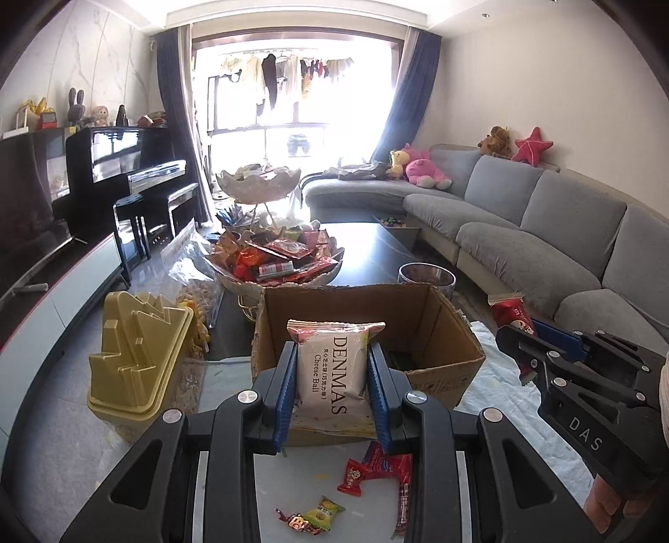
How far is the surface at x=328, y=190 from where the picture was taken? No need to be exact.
The z-distance from the camera to the surface at x=328, y=190 is 180 centimeters.

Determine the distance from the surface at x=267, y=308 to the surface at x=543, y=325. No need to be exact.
The real-world distance between the surface at x=267, y=308 and the surface at x=543, y=325 is approximately 30 centimeters.

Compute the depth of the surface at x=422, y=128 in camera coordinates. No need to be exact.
Along the camera's viewing axis, the surface at x=422, y=128 is 240 centimeters out.

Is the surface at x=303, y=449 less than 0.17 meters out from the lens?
no

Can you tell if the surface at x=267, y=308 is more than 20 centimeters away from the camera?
yes

